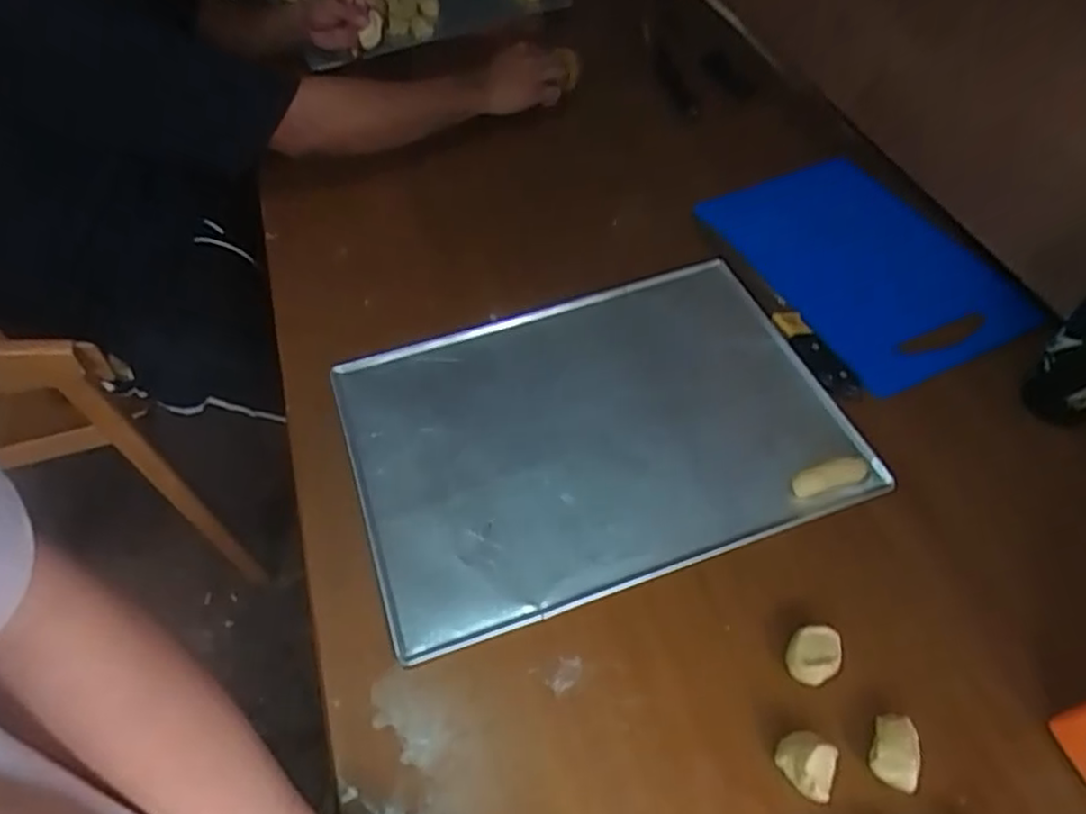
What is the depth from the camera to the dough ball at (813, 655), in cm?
53.3
